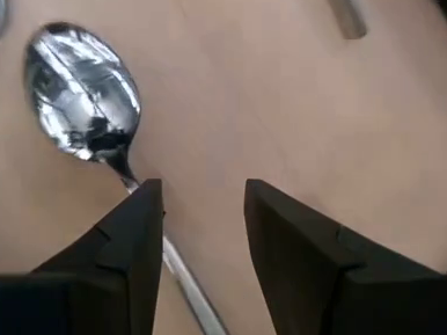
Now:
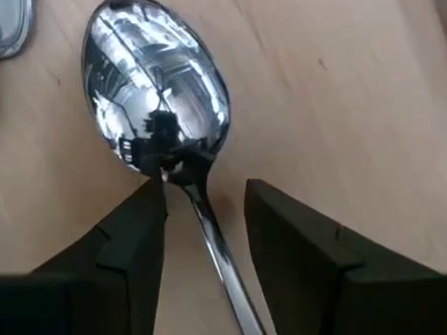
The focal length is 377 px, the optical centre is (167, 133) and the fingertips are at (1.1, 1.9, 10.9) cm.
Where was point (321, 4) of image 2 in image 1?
out of view
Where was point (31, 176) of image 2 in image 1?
[16, 135]
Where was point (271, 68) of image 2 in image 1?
[195, 39]
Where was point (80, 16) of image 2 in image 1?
[43, 7]
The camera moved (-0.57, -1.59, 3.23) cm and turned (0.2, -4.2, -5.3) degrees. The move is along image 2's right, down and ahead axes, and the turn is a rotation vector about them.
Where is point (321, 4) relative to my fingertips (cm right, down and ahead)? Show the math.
Match in image 1: out of view, so can't triangulate
Estimated depth: about 11.1 cm
Right of the camera = (x - centre x) * depth / focal length = (321 - 167) * 11.1 / 377 = 4.5 cm
Down from the camera = (y - centre y) * depth / focal length = (4 - 133) * 11.1 / 377 = -3.8 cm
Offset = (right, down, depth) - fingertips = (4.5, -3.8, 11.1) - (1.1, 1.9, 10.9) = (3.4, -5.7, 0.2) cm
Is that point where the fingertips would close? no
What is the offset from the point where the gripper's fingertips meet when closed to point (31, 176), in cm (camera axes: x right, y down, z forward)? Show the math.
Match in image 1: (16, 135)
Lens distortion: small
Corrected for the turn = (16, 135) rotated by (-0.2, 4.2, 5.3) degrees = (48, 124)
Disparity in y = 124 - 176 = -52 px
Pixels from centre = 124 - 133 = -9 px
Depth = (focal length * move down - pixels from centre * move ahead) / disparity = (377 * (-1.59) - (-9) * 3.23) / (-52) = (-599.43 - (-29.07)) / (-52) = -570.36 / (-52) = 11.0 cm
Right of the camera = (x - centre x) * depth / focal length = (31 - 167) * 11.0 / 377 = -4.0 cm
Down from the camera = (y - centre y) * depth / focal length = (176 - 133) * 11.0 / 377 = 1.3 cm
Offset = (right, down, depth) - fingertips = (-4.0, 1.3, 11.0) - (1.1, 1.9, 10.9) = (-5.1, -0.6, 0.1) cm
Is that point where the fingertips would close? no
